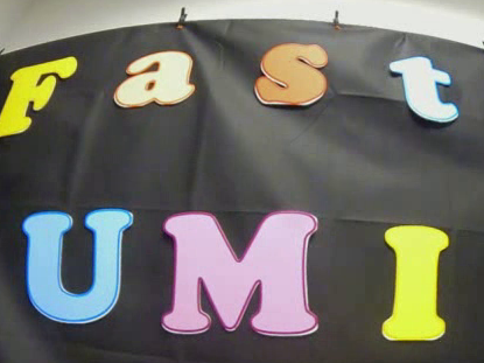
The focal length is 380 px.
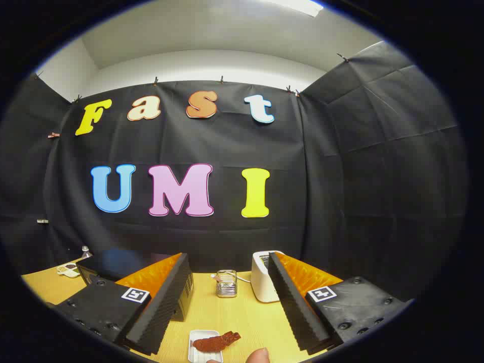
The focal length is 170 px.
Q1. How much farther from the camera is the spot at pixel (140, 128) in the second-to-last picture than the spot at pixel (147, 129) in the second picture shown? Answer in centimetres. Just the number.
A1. 18.2

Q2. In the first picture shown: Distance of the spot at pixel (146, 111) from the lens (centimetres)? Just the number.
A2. 102.0

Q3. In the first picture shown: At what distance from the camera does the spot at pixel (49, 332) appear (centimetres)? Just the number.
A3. 79.9

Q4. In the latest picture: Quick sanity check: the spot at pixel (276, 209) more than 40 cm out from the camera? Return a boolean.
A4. True

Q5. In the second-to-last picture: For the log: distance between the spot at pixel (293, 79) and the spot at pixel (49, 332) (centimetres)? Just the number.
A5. 97.7

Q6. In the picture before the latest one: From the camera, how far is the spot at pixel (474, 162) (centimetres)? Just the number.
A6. 87.6

